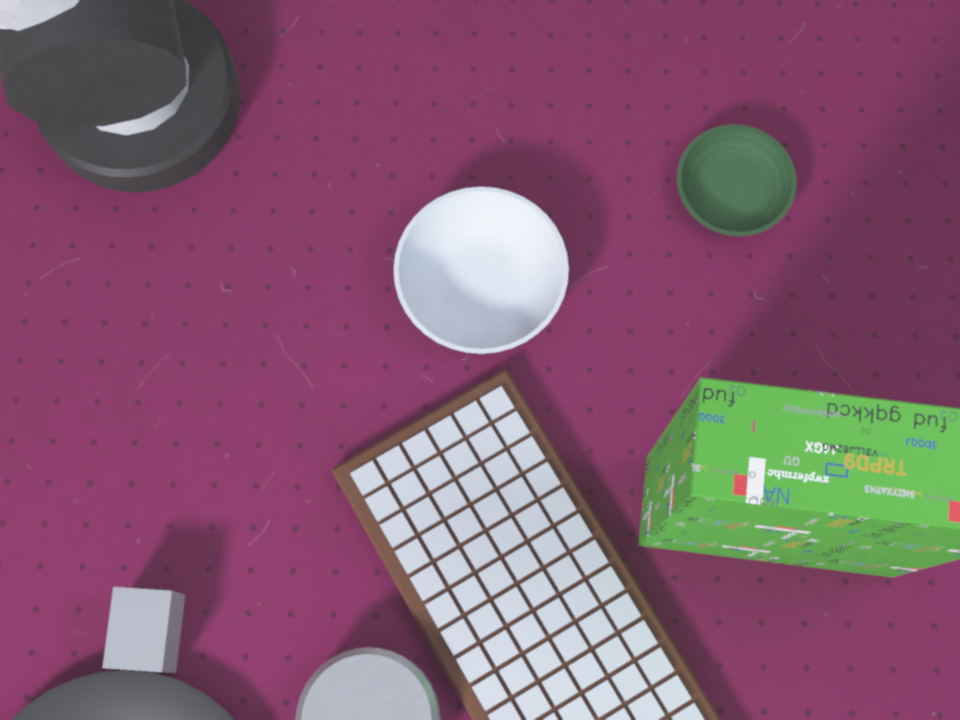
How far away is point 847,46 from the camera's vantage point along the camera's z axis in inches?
35.80

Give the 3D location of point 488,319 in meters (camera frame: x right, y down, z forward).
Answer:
(0.006, -0.027, 0.859)

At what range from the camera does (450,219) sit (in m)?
0.86

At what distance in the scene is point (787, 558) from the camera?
794 mm

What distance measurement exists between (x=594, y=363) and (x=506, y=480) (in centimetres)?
10.0

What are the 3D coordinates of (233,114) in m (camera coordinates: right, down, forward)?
(-0.167, -0.167, 0.885)

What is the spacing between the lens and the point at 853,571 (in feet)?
2.68

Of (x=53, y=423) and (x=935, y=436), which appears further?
(x=53, y=423)

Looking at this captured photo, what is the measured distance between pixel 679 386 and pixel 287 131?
0.32 meters

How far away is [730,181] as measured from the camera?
88.1 centimetres

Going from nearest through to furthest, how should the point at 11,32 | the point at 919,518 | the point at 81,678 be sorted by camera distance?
the point at 919,518 < the point at 11,32 < the point at 81,678

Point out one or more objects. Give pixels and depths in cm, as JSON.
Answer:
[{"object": "box", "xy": [806, 479], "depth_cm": 61.0}, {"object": "keyboard", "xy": [514, 569], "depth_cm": 80.7}]

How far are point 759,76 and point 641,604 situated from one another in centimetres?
37.4

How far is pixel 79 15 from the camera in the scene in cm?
71.1

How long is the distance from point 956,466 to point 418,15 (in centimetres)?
50.1

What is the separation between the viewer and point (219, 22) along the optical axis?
0.92 m

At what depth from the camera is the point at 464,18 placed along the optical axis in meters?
0.92

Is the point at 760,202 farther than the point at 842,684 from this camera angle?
Yes
